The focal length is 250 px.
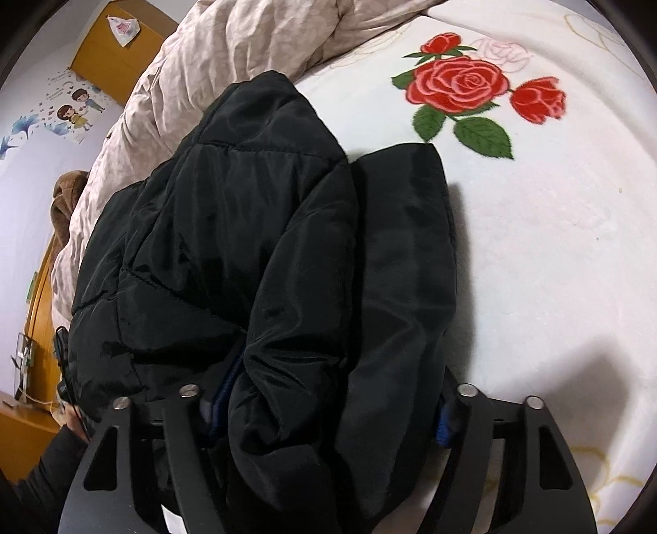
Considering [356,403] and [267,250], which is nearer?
[356,403]

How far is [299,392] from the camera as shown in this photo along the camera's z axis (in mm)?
69

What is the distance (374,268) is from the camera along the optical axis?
0.089 meters

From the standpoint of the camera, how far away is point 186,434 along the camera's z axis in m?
0.051

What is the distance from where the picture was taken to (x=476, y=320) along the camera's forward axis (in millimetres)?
92

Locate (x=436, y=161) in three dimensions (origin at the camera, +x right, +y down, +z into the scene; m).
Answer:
(0.048, -0.050, 0.095)

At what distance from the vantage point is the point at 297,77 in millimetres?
318

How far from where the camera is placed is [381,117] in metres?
0.170

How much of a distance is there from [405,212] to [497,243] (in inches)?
1.95

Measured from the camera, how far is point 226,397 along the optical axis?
0.075 m

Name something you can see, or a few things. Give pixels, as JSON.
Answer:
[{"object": "wooden cabinet", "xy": [110, 54]}]

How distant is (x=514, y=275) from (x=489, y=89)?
5.51 inches

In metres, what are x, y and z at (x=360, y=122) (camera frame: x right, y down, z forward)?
(0.028, -0.129, 0.184)

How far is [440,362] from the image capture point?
0.247ft

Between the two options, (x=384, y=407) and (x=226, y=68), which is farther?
(x=226, y=68)

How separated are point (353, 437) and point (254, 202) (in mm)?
94

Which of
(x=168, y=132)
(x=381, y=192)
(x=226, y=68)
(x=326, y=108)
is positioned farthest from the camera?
(x=168, y=132)

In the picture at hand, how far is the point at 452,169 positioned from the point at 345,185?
7.4cm
